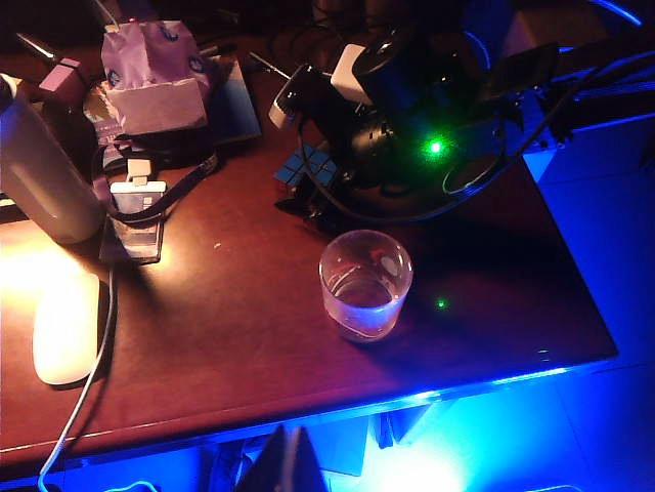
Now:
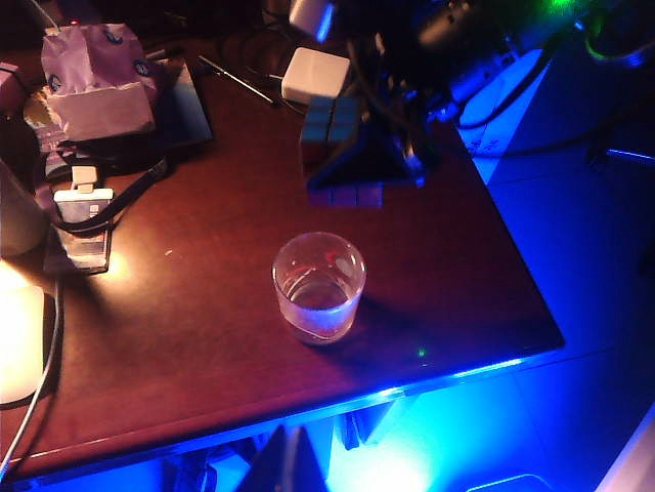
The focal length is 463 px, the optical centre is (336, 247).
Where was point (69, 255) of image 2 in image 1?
[123, 245]
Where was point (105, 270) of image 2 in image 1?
[157, 260]
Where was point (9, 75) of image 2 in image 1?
[72, 70]
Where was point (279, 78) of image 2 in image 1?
[329, 75]
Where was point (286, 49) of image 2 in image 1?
[335, 46]
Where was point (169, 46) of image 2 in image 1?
[222, 43]
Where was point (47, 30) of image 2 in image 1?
[107, 27]
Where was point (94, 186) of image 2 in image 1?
[148, 178]
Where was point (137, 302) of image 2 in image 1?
[186, 293]
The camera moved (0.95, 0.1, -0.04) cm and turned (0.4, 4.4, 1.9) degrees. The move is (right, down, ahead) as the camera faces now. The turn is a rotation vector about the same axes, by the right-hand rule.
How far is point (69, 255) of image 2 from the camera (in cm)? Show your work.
In image 1: (123, 245)
Lens distortion: small
Corrected for the turn = (123, 245) rotated by (-0.4, -4.4, -1.9) degrees = (78, 256)
Disparity in x = 78 - 69 = 9 px, too small to triangulate
Estimated depth ≈ 48.7 cm
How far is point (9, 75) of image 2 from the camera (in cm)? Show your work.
In image 1: (72, 70)
Lens distortion: small
Corrected for the turn = (72, 70) rotated by (-0.4, -4.4, -1.9) degrees = (17, 75)
Disparity in x = 17 - 9 = 8 px, too small to triangulate
Estimated depth ≈ 56.7 cm
